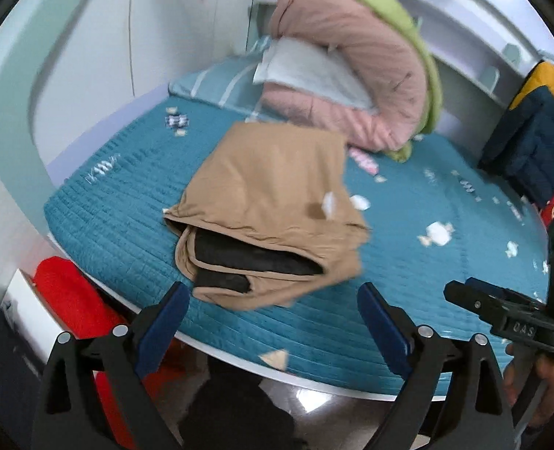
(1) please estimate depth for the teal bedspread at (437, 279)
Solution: Approximately 36.2 cm.
